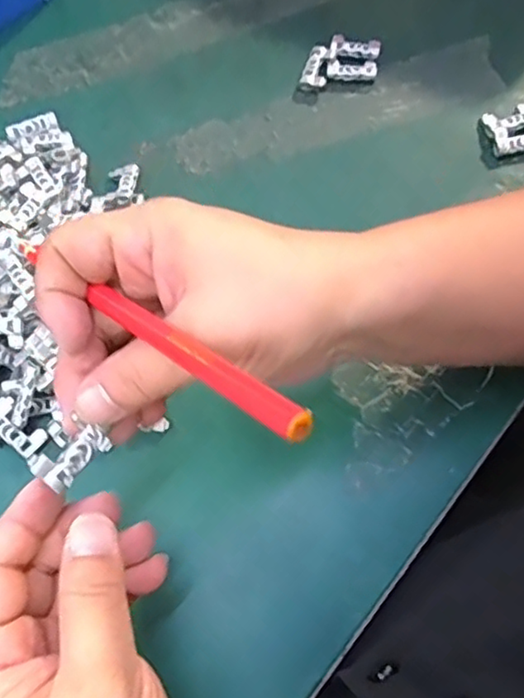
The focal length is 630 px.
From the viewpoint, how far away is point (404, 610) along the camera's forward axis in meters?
0.259

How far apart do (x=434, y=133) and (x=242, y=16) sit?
0.149m

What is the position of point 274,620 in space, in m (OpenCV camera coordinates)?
(0.006, 0.124, 0.280)

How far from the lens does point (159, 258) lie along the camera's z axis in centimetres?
21.1

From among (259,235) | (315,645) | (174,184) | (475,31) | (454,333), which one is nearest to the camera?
(259,235)

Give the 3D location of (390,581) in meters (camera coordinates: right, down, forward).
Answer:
(0.058, 0.106, 0.284)

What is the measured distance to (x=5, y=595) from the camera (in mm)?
197

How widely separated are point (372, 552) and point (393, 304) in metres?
0.129

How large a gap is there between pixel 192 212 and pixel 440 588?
0.576 ft

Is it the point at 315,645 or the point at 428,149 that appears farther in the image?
the point at 428,149

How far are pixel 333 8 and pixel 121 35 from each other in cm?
13.8

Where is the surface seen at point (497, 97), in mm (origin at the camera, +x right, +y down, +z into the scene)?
(140, -150, 396)

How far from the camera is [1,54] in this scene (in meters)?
0.412

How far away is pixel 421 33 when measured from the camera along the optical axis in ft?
1.351

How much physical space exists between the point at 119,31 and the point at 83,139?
0.091m

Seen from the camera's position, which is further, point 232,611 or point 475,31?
point 475,31

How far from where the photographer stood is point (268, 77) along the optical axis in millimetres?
404

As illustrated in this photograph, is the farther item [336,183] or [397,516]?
[336,183]

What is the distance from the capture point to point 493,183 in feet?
1.223

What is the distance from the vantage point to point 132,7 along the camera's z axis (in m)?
0.435

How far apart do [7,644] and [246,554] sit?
0.414 feet

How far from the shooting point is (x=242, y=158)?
380mm

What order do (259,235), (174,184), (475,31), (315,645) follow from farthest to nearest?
(475,31) → (174,184) → (315,645) → (259,235)
